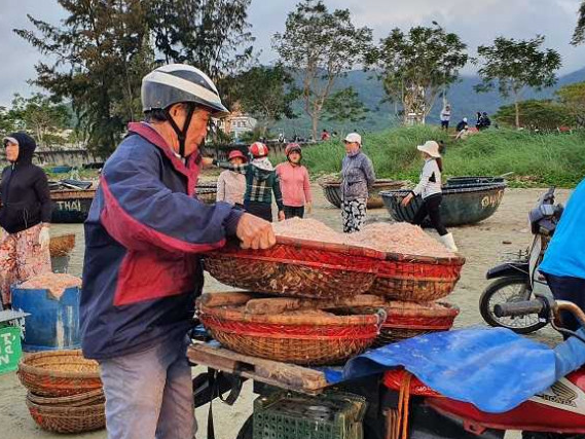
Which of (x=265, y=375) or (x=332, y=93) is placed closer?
(x=265, y=375)

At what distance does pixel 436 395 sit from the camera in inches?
91.3

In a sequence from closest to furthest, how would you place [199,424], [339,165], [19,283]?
[199,424], [19,283], [339,165]

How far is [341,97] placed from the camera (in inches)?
1901

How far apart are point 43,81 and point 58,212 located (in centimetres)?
2263

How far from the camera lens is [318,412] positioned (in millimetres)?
2449

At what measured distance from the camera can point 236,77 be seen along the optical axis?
4110cm

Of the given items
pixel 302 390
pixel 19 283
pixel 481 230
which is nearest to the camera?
pixel 302 390

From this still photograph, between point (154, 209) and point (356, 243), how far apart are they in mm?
895

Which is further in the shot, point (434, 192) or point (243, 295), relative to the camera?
point (434, 192)

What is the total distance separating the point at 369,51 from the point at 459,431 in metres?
40.5

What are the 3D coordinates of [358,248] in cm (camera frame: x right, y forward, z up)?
(23, 229, -10)

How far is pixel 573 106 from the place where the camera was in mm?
43285

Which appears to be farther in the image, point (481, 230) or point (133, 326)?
point (481, 230)

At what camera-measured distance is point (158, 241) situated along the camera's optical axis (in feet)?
7.08

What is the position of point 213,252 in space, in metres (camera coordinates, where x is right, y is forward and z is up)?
(-0.29, 2.35, -0.12)

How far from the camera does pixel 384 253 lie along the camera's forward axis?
2460mm

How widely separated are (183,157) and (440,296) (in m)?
1.19

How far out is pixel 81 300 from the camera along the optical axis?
8.16 feet

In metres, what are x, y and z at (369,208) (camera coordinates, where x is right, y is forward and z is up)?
(2.02, 17.04, 0.30)

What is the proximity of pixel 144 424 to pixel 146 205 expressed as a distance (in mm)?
909

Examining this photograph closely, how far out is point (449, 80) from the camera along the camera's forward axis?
130 ft

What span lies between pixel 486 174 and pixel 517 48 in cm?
2018
